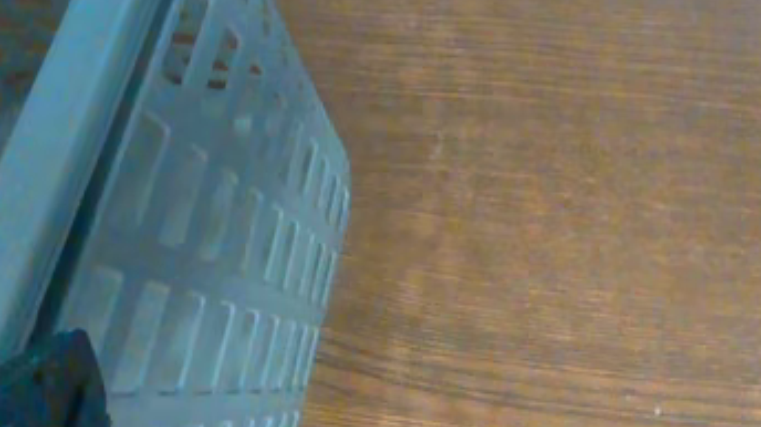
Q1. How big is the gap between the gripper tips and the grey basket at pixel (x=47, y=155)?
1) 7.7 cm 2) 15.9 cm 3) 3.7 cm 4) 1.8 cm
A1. 1) 7.7 cm

